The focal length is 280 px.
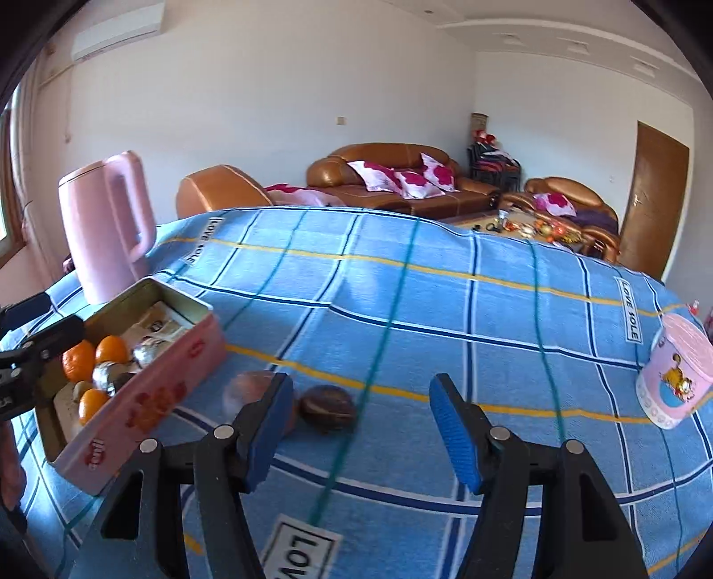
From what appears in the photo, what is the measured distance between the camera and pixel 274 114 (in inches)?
72.03

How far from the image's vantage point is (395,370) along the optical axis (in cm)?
21.1

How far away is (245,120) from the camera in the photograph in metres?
1.712

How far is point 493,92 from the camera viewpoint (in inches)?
109.51

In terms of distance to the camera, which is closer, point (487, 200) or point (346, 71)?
point (346, 71)

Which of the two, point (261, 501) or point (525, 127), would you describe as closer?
point (261, 501)

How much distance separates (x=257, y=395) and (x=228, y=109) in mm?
2384

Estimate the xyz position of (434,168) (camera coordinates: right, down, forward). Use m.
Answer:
(0.795, -1.477, 2.585)

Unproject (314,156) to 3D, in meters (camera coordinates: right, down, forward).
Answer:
(-0.425, -1.409, 2.259)

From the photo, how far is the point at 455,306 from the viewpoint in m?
0.270

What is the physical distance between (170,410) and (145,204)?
290 mm

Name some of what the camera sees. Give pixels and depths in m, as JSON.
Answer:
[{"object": "dark fruit", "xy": [328, 408], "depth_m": 0.152}]

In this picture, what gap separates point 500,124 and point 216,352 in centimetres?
446.9

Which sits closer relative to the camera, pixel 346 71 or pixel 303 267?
pixel 303 267

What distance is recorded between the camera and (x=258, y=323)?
257mm

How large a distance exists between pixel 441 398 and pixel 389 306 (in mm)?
180

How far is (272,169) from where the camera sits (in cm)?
209.1

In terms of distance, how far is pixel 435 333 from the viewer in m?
0.245
